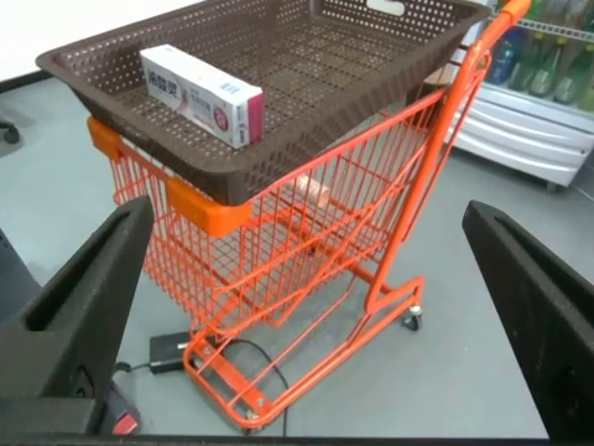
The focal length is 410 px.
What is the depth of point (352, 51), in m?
0.61
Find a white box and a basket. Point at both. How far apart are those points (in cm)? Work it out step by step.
White box: at (202, 94), depth ~ 43.2 cm
Basket: at (297, 161), depth ~ 39.7 cm
Gap across the image ~ 12.6 cm
Depth gap = 43.2 - 39.7 = 3.5 cm
Total distance = sqrt(gap across the image**2 + depth gap**2) = sqrt(12.6**2 + 3.5**2) = 13.1 cm
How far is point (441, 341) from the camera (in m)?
1.20
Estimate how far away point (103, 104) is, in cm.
40.2
